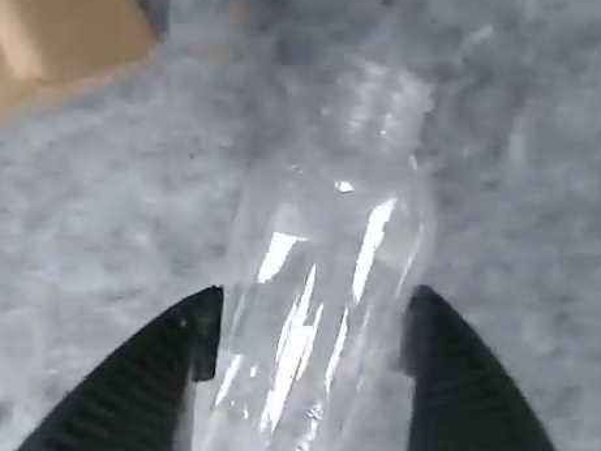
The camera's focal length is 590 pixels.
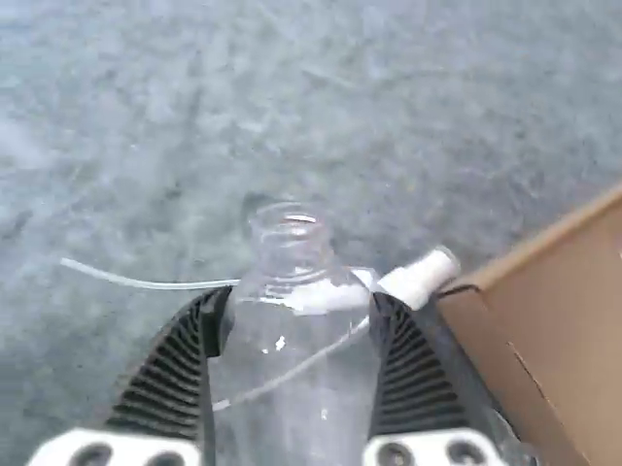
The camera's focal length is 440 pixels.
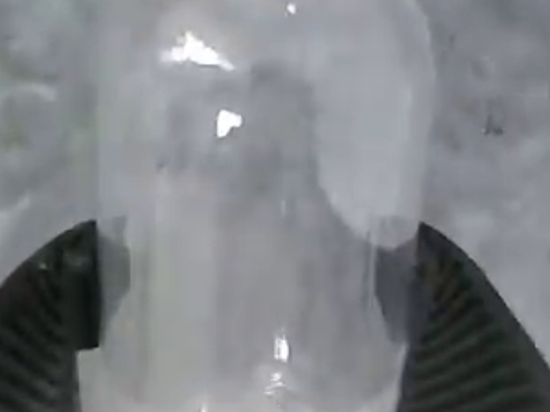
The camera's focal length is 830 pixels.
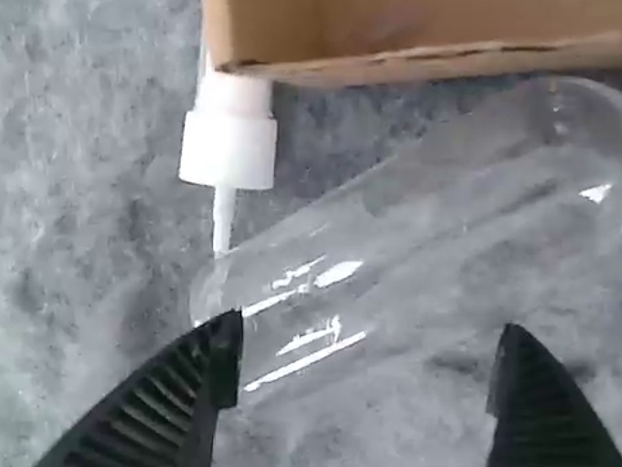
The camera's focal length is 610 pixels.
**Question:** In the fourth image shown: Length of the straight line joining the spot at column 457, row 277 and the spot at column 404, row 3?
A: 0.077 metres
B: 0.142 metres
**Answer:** A

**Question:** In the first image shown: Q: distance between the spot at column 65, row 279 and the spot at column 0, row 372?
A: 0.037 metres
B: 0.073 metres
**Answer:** A

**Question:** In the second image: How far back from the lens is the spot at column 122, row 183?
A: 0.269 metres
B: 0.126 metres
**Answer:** A

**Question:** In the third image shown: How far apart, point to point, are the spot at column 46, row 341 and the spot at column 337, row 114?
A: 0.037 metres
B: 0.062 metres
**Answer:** B

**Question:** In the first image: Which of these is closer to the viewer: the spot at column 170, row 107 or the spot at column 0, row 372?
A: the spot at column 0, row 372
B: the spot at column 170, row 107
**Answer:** B

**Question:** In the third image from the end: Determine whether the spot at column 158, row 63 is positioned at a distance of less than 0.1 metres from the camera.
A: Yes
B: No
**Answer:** B

